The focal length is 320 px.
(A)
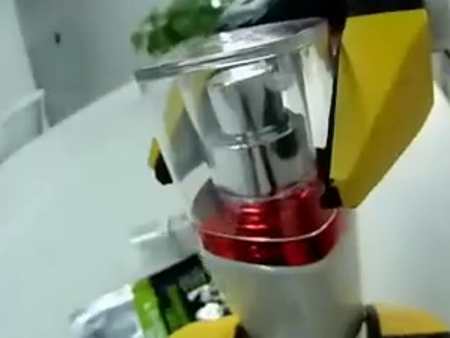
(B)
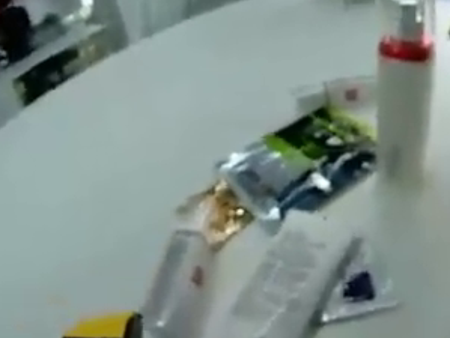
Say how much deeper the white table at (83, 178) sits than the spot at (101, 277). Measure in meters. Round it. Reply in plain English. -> The white table at (83, 178) sits deeper in the scene than the spot at (101, 277), by 0.14 m.
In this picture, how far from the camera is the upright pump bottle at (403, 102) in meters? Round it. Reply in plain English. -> The upright pump bottle at (403, 102) is at a depth of 0.20 m.
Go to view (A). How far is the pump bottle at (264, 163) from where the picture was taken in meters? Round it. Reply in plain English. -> The image puts the pump bottle at (264, 163) at a depth of 0.06 m.
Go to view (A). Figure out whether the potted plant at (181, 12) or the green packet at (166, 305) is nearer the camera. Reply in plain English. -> Between the green packet at (166, 305) and the potted plant at (181, 12), the one more in the foreground is the green packet.
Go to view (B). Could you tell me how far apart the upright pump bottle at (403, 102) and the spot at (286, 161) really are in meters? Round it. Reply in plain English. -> The vector from the upright pump bottle at (403, 102) to the spot at (286, 161) has a length of 0.14 m.
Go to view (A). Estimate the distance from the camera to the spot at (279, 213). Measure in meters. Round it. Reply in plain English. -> The depth at the spot at (279, 213) is 0.07 m.
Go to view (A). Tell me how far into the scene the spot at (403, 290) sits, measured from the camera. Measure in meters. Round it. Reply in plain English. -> The camera sees the spot at (403, 290) at a depth of 0.17 m.
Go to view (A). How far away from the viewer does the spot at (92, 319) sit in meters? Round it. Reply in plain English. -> The distance between the camera and the spot at (92, 319) comes out to 0.22 m.
